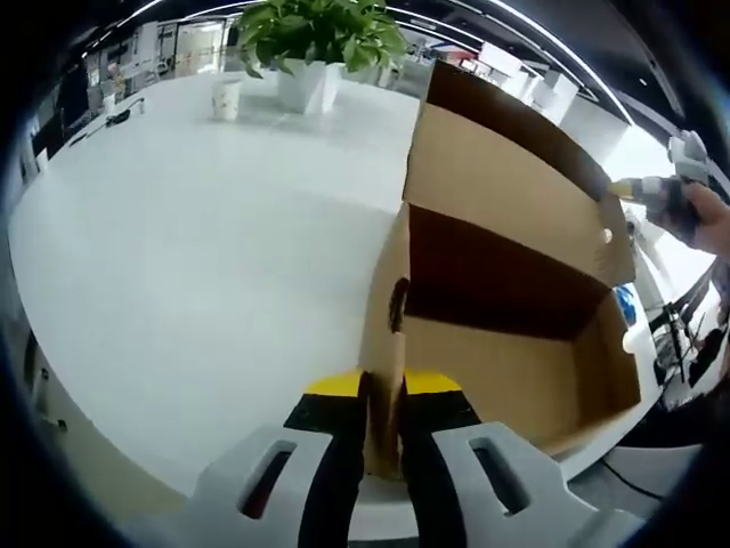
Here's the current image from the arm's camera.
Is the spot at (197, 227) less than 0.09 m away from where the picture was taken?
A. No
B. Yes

A.

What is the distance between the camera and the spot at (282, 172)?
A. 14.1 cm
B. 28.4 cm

B.

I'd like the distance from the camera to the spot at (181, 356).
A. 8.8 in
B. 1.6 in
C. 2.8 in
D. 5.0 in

D.

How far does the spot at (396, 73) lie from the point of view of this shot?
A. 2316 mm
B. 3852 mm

A.

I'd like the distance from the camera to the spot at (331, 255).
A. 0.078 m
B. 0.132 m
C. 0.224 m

C.

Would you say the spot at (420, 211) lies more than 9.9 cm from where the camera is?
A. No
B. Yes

B.

